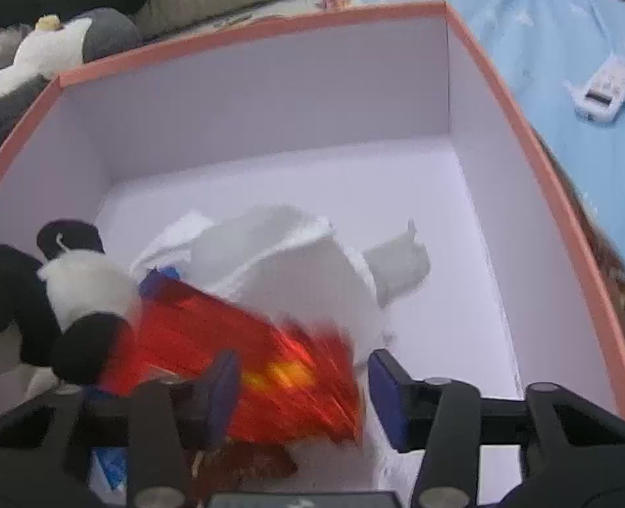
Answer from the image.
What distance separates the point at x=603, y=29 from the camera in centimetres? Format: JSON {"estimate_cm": 47.7}
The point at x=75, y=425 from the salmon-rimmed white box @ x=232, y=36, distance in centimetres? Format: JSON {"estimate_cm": 30.3}
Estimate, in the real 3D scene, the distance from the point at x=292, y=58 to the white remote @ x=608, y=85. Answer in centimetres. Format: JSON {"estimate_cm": 30.6}
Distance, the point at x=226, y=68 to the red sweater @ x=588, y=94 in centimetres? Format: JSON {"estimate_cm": null}
